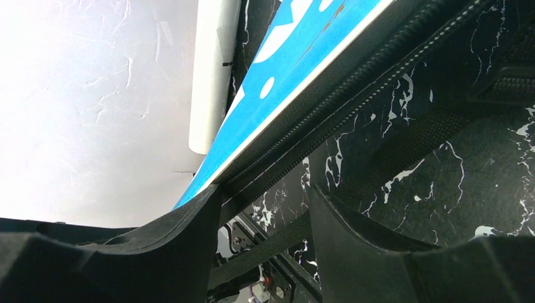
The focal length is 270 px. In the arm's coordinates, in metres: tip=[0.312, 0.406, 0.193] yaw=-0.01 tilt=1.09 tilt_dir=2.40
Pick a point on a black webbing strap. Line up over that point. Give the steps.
Black webbing strap: pixel (508, 89)
Spot straight below the gripper: (264, 190)
Gap right in the picture: about 0.051 m
Gap up in the picture: about 0.055 m
Picture right, in the arm's axes = (cos(yaw), sin(yaw)) = (cos(-0.01), sin(-0.01)) = (1.000, -0.010)
Picture up, in the arm's axes = (-sin(yaw), cos(yaw)) = (0.010, 1.000)
Move = gap right * picture right + gap up * picture up = 0.051 * (1.000, -0.010) + 0.055 * (0.010, 1.000) = (0.052, 0.054) m
Goal = tip + move = (0.312, 0.406) + (0.052, 0.054) = (0.364, 0.460) m
Distance to move = sqrt(0.052^2 + 0.054^2) = 0.075 m
Lined up to begin with (within 0.02 m)? 0.075 >= 0.02, so no
